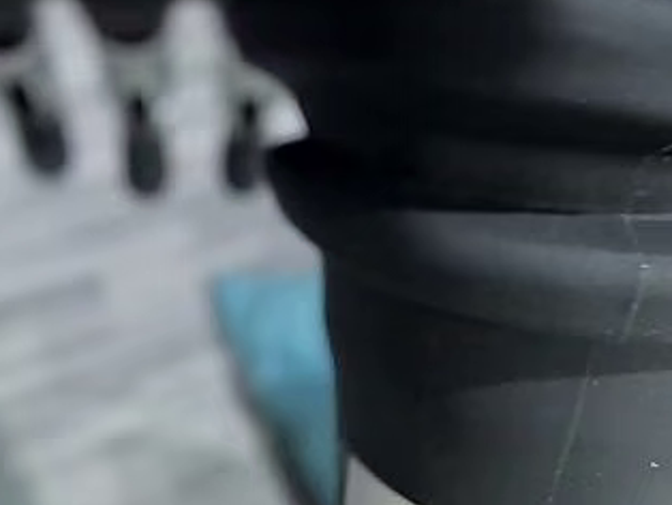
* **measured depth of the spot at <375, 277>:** 3.0 in
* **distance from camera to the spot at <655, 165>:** 2.9 in
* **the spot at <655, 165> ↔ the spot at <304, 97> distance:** 1.4 in
